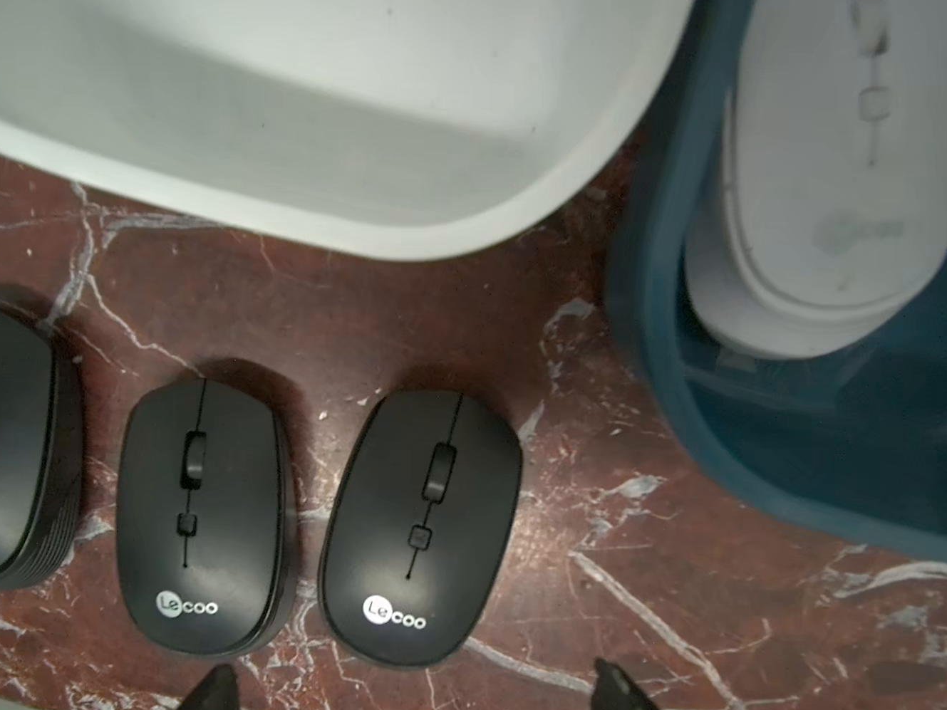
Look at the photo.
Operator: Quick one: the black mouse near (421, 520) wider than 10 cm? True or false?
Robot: False.
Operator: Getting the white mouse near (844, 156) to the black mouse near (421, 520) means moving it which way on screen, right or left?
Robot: Left.
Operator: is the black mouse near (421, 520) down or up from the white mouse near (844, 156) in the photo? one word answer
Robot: Down.
